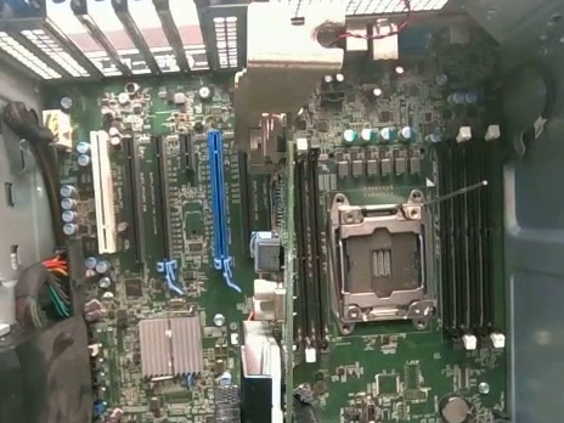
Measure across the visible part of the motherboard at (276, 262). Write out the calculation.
Physical size ~ 30.4 cm
Endpoints: (87, 285), (500, 235)
Apparent size = sqrt((500 - 87)**2 + (285 - 235)**2) = 416 px
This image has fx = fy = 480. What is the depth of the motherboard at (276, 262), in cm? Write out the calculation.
Distance from the camera = focal length * physical size / apparent size = 480 * 30.4 / 416 = 35.1 cm
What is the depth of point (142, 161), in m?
0.35
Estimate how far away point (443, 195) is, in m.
0.35
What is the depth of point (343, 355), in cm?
35.5
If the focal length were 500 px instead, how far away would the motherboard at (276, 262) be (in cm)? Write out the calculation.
Distance from the camera = focal length * physical size / apparent size = 500 * 30.4 / 416 = 36.5 cm
